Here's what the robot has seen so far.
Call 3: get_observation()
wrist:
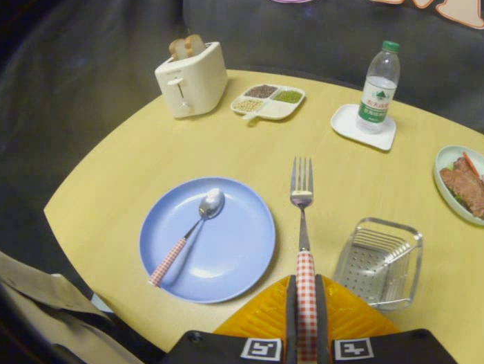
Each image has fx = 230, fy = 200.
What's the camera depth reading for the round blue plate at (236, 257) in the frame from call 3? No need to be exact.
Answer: 299 mm.
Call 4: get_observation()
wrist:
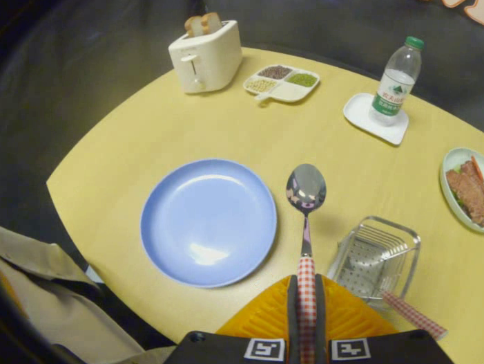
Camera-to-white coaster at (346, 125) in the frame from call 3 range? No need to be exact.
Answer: 430 mm.
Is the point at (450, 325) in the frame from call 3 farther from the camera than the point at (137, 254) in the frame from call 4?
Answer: Nope.
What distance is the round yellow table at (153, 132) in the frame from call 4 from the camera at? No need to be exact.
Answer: 476 mm.
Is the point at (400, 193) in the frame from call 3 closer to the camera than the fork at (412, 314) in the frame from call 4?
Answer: Nope.
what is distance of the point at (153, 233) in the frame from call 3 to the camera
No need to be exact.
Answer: 340 mm.
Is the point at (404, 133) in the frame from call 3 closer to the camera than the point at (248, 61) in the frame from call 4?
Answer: Yep.
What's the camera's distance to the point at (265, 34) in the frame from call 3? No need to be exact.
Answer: 606 mm.
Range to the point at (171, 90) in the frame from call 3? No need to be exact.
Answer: 478 mm.
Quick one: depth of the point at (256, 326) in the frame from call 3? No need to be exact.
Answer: 82 mm.
